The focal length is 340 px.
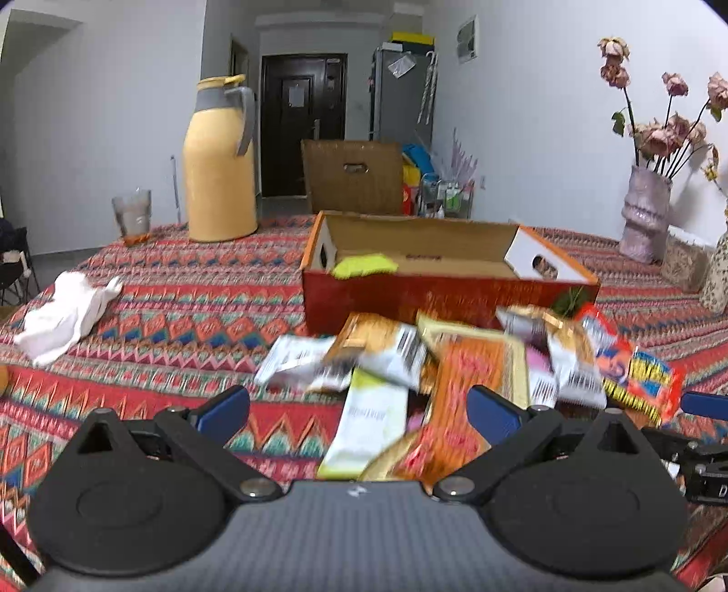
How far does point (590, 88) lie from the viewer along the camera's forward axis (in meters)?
0.842

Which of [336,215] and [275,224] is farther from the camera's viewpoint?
[275,224]

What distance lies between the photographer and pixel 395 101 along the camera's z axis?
2.679 metres

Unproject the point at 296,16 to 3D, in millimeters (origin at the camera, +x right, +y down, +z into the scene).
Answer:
(-810, -3748, 3200)

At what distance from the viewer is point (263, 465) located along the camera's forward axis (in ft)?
0.646

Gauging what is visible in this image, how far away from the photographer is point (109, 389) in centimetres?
23.6

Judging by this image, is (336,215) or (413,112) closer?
(336,215)

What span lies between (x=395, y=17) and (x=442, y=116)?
64.17 inches

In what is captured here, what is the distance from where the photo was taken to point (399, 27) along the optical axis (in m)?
2.821

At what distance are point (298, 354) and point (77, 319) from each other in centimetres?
27.9

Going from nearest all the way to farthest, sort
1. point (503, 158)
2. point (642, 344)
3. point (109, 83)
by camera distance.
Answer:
1. point (642, 344)
2. point (503, 158)
3. point (109, 83)

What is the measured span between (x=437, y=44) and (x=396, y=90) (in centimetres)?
64.0

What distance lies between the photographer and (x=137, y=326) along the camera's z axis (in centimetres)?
32.9

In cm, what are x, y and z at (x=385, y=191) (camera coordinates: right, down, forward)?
(10.1, -43.2, 124.8)

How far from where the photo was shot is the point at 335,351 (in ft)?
0.805

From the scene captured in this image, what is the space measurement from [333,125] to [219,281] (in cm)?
460.9

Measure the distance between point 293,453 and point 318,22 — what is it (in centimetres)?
499.6

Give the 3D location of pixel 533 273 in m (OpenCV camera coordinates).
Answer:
(0.256, -0.045, 0.453)

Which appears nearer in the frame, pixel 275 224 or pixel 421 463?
pixel 421 463

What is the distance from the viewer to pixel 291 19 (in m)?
3.223

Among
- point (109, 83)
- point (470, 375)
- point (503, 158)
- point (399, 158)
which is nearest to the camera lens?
point (470, 375)

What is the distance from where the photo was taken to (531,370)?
23.2cm

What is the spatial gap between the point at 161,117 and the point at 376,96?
73.94 inches
